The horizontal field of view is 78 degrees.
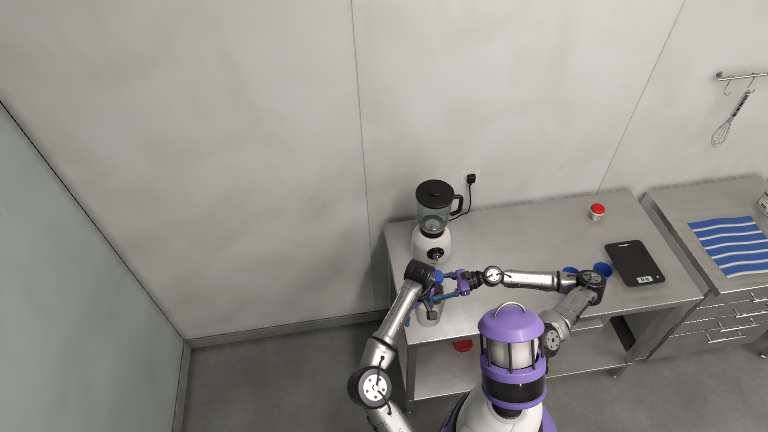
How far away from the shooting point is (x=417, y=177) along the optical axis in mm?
1998

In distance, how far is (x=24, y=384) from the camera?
1.400 metres

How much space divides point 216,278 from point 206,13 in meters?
1.336

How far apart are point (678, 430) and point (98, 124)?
9.624 feet

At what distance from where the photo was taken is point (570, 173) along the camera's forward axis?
2.132 metres

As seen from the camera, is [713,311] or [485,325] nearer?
[485,325]

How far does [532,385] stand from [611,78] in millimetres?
1253

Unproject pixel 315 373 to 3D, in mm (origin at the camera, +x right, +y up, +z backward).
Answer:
(-383, -881, -2648)

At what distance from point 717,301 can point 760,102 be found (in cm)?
85.9

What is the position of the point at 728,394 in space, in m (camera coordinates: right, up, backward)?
(1.829, -0.948, -2.514)

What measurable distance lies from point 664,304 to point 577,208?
54.8cm

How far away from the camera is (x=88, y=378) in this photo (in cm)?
172.5

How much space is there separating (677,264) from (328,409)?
1815 mm

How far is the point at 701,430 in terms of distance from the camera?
240.2cm

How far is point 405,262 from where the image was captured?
6.658 ft

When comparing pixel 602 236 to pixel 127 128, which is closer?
pixel 127 128

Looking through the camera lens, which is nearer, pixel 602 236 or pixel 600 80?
pixel 600 80

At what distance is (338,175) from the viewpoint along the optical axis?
6.293 ft

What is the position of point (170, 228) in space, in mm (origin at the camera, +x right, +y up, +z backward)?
(-901, -53, -1998)

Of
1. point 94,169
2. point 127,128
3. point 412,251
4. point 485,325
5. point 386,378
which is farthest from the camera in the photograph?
point 412,251

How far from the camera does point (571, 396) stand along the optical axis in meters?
2.529

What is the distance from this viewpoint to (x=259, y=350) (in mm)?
2745

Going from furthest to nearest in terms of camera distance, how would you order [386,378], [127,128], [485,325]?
1. [127,128]
2. [386,378]
3. [485,325]
